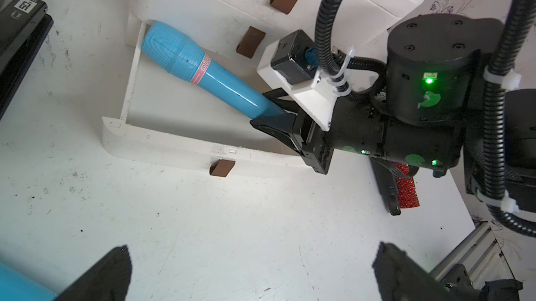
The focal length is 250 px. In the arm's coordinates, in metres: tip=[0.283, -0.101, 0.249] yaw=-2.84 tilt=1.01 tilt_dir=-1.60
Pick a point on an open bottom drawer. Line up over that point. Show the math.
Open bottom drawer: at (172, 142)
Spot straight below the gripper: (156, 251)
Offset right in the picture ≈ -0.011 m, after correcting for the viewing angle (in raw pixels, the point is right of the landing spot)
Offset up in the picture ≈ 0.097 m
Picture right, in the arm's axes = (cos(yaw), sin(yaw)) = (cos(-2.84), sin(-2.84)) = (-0.955, -0.297)
Picture up, in the arm's axes = (-sin(yaw), cos(yaw)) = (0.297, -0.955)
Move = offset right × picture right + offset up × picture up = -0.011 × (-0.955, -0.297) + 0.097 × (0.297, -0.955) = (0.039, -0.089) m
New position = tip + move = (0.283, -0.101) + (0.039, -0.089) = (0.322, -0.190) m
Distance to move = √(0.039² + (-0.089)²) = 0.097 m
Lined up to begin with (within 0.02 m)? 0.097 ≥ 0.02, so no
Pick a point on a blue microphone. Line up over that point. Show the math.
Blue microphone: at (196, 68)
Spot straight below the gripper: (156, 251)
Offset right in the picture ≈ -0.004 m
Offset up in the picture ≈ 0.162 m
Picture right, in the arm's axes = (cos(yaw), sin(yaw)) = (cos(-2.84), sin(-2.84)) = (-0.955, -0.297)
Picture up, in the arm's axes = (-sin(yaw), cos(yaw)) = (0.297, -0.955)
Move = offset right × picture right + offset up × picture up = -0.004 × (-0.955, -0.297) + 0.162 × (0.297, -0.955) = (0.052, -0.154) m
New position = tip + move = (0.283, -0.101) + (0.052, -0.154) = (0.335, -0.255) m
Distance to move = √(0.052² + (-0.154)²) = 0.163 m
Lined up to begin with (within 0.02 m)? 0.163 ≥ 0.02, so no
